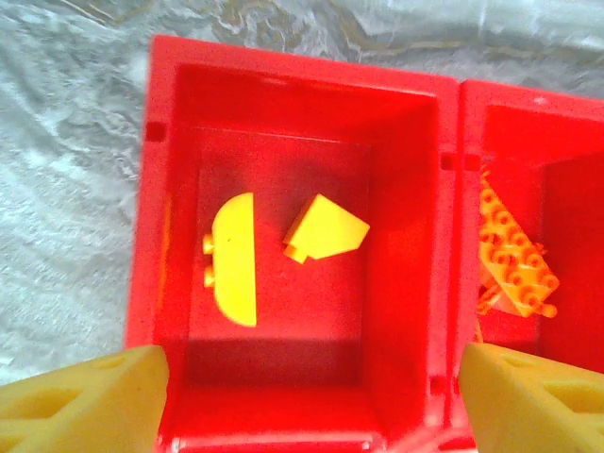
In this image, is the spot at pixel (x=434, y=156) over 3.4 in away from the camera? Return JSON. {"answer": true}
Estimate how far from the lens the long bright-red plastic tray seen at (x=152, y=202) is. Measure in inches. Return JSON. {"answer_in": 5.0}
what depth is the spot at pixel (x=90, y=84) at
Measure in inches. Return JSON. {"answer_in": 7.8}
camera to the spot at pixel (x=501, y=397) distance pls
Measure in inches. Return JSON. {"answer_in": 2.9}
Tell me the distance between the camera and the spot at pixel (x=459, y=293). Measure in inches. Return JSON. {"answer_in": 5.7}
Report the depth value at the spot at pixel (x=527, y=336). Measure in inches. Return JSON. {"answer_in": 9.3}
Give the depth of the spot at pixel (x=31, y=82) relative to the camera. Measure in inches. Return JSON. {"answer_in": 7.6}
